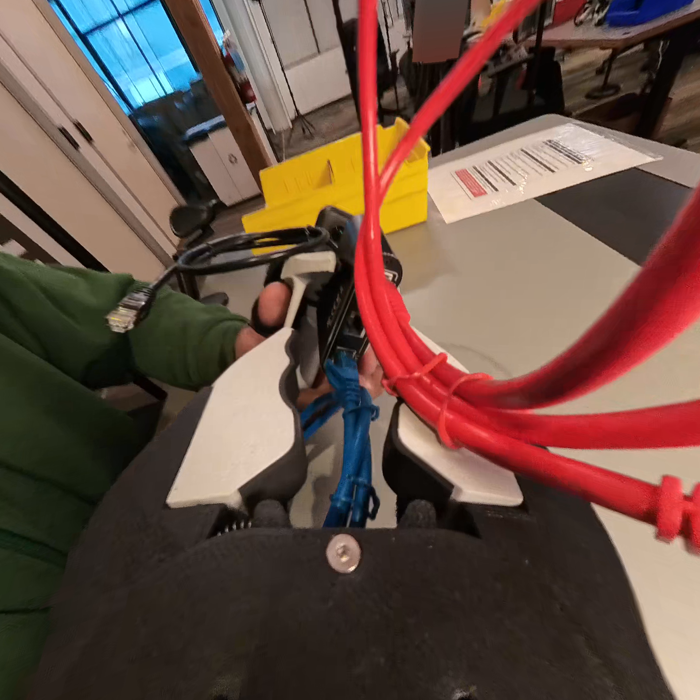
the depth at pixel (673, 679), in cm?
14.2 cm
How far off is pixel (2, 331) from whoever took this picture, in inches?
11.1 in
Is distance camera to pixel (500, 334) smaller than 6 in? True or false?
false
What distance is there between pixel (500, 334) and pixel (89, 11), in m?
6.430 m
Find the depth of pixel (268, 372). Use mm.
98 mm
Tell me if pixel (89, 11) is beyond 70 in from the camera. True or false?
true
